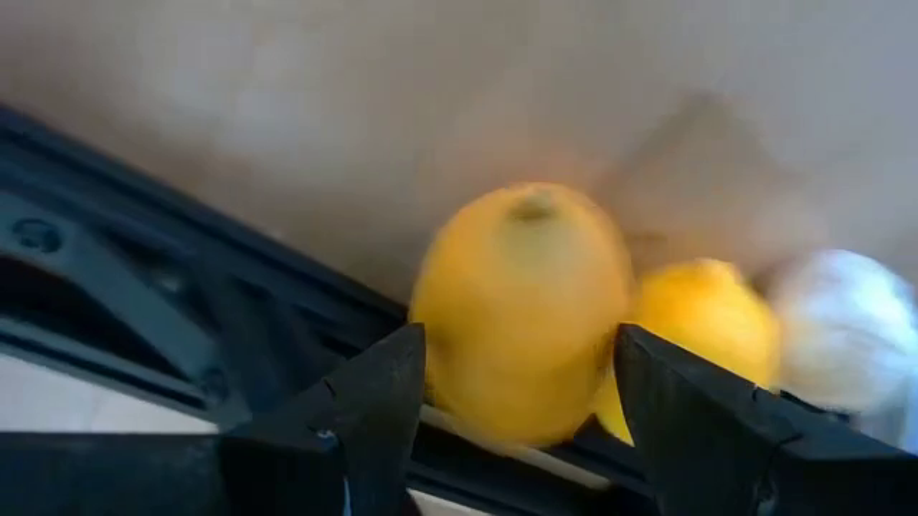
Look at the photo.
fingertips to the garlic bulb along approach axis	1 inch
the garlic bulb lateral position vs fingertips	Right: 4 inches
